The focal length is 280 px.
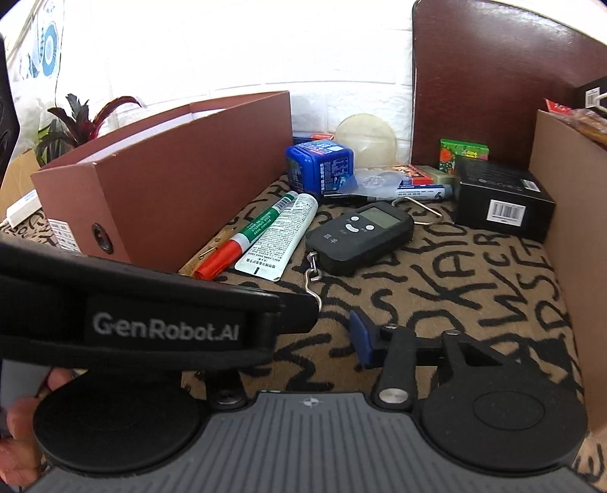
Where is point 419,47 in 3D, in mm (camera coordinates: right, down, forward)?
(127, -234, 256)

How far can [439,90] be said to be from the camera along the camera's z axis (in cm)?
27.6

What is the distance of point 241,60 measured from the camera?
0.356m

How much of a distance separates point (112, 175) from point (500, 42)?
0.393 metres

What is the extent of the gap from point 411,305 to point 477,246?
9.3 cm

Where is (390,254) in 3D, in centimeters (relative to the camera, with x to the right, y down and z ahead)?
(6.1, 0.6, 21.3)

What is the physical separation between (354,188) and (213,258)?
0.151 m

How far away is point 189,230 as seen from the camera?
0.711 feet

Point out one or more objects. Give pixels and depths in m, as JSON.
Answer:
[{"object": "black hanging scale", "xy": [359, 236], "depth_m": 0.204}, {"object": "blue tin", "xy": [321, 165], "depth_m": 0.268}, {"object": "red-brown box", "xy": [171, 213], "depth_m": 0.193}, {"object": "patterned cloth", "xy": [436, 288], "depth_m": 0.180}, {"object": "white tube", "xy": [282, 236], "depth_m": 0.229}, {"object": "black carton", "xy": [500, 200], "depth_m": 0.211}]

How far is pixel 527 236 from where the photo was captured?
21.2cm

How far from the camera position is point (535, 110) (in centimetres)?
22.8

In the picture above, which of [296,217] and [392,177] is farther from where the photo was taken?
[392,177]

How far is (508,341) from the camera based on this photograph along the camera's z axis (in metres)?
0.137

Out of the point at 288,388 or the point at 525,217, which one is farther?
the point at 525,217

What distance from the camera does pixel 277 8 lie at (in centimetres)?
29.0

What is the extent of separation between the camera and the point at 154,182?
0.171m

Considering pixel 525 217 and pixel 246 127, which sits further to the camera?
pixel 246 127

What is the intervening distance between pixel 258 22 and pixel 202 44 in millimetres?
114
